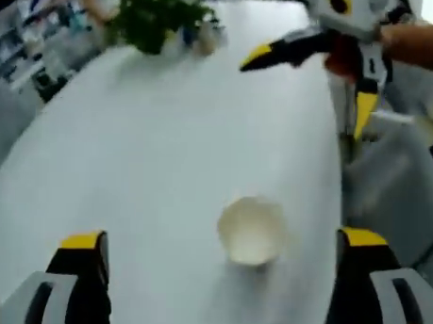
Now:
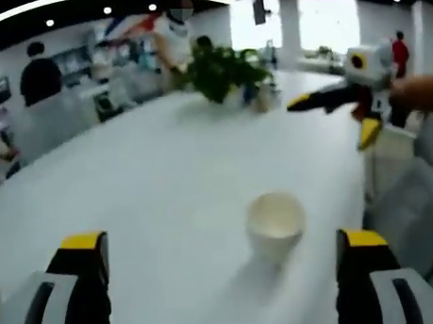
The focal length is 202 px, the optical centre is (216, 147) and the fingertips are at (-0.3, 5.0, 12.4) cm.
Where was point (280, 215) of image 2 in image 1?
[256, 226]
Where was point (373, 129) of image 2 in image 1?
[372, 107]
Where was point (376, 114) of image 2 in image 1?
[372, 83]
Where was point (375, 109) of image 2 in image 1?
[369, 75]
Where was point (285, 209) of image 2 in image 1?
[260, 217]
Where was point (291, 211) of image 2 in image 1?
[268, 218]
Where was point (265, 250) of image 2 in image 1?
[246, 266]
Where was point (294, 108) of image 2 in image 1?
[254, 65]
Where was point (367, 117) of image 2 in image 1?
[363, 90]
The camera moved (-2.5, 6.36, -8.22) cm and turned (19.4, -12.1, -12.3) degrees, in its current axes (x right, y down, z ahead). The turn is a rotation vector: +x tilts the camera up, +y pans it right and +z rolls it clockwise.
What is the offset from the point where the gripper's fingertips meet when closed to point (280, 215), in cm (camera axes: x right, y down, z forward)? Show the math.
In image 1: (256, 226)
Lens distortion: small
With the camera's turn undone = (256, 226) rotated by (-19.4, 12.1, 12.3) degrees = (286, 346)
Parallax in y = 346 - 215 = 131 px
Pixels from centre = 346 - 147 = 199 px
Depth = (focal length × move down - pixels from centre × move ahead) / parallax = (202 × 6.36 - 199 × (-8.22)) / 131 = (1284.72 - (-1635.78)) / 131 = 2920.5 / 131 = 22.3 cm
Right of the camera ≈ 7.6 cm
Down from the camera ≈ 8.0 cm
From the fingertips = (right, down, depth) - fingertips = (7.6, 8.0, 22.3) - (-0.3, 5.0, 12.4) = (7.9, 3.0, 9.9) cm
Would the fingertips close on that exact spot? no
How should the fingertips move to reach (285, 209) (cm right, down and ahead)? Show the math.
In image 1: (260, 217)
Lens distortion: small
With the camera's turn undone = (260, 217) rotated by (-19.4, 12.1, 12.3) degrees = (293, 334)
Parallax in y = 334 - 209 = 125 px
Pixels from centre = 334 - 147 = 187 px
Depth = (focal length × move down - pixels from centre × move ahead) / parallax = (202 × 6.36 - 187 × (-8.22)) / 125 = (1284.72 - (-1537.14)) / 125 = 2821.86 / 125 = 22.6 cm
Right of the camera ≈ 8.3 cm
Down from the camera ≈ 7.5 cm
From the fingertips = (right, down, depth) - fingertips = (8.3, 7.5, 22.6) - (-0.3, 5.0, 12.4) = (8.6, 2.5, 10.2) cm
Would the fingertips close on that exact spot? no
